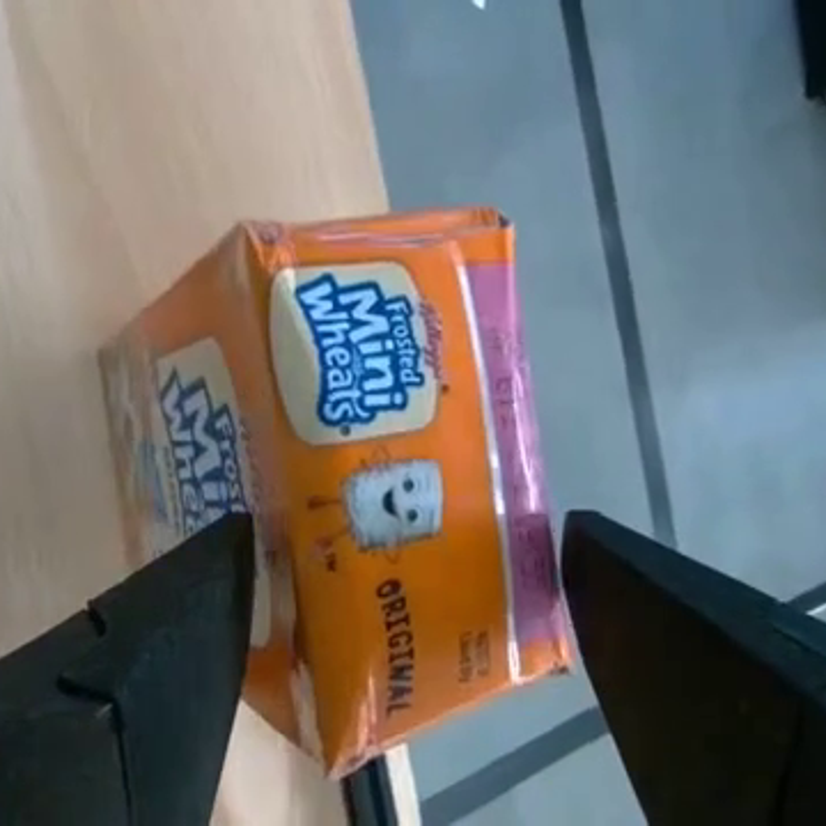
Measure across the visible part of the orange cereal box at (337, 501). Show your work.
Real span ~ 6.8 cm
Opposite edges: (296, 225), (376, 756)
Apparent span = sqrt((376 - 296)**2 + (756 - 225)**2) = 537 px
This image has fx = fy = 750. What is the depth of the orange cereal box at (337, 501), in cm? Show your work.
Depth = focal length * real span / apparent span = 750 * 6.8 / 537 = 9.5 cm
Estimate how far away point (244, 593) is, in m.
0.10
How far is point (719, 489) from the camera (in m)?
1.89
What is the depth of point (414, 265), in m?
0.10
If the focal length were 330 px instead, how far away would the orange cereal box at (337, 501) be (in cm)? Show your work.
Depth = focal length * real span / apparent span = 330 * 6.8 / 537 = 4.2 cm
